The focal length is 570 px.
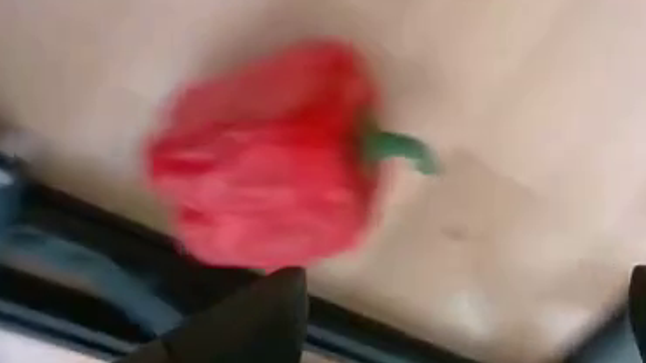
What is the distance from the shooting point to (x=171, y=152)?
0.644ft

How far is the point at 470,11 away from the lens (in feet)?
0.716

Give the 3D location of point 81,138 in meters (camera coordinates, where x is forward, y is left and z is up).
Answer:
(0.254, 0.099, 0.018)

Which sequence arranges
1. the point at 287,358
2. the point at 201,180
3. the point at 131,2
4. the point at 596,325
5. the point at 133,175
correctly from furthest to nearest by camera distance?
the point at 596,325 → the point at 133,175 → the point at 131,2 → the point at 201,180 → the point at 287,358

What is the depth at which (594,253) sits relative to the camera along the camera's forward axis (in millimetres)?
295

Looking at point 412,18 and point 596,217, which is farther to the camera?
point 596,217

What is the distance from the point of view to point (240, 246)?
21.2 cm

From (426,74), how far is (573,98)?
0.068 m

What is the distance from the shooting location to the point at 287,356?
0.097 metres

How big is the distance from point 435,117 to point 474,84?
0.073ft

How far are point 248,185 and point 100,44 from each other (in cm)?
8.7

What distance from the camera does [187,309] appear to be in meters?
0.288

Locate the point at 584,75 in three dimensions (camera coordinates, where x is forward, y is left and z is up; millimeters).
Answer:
(233, -113, 46)

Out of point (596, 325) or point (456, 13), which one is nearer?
point (456, 13)

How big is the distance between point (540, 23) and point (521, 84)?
27 millimetres

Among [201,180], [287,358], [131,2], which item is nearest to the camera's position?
[287,358]

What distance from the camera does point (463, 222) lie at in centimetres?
28.1

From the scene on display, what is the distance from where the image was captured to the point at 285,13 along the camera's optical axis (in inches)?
8.74

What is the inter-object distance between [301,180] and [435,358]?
0.200 metres

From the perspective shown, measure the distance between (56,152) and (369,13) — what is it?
0.476 feet

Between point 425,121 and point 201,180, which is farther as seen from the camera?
point 425,121

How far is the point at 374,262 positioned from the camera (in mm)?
299

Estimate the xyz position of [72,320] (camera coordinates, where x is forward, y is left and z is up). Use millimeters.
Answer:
(307, 125, -71)
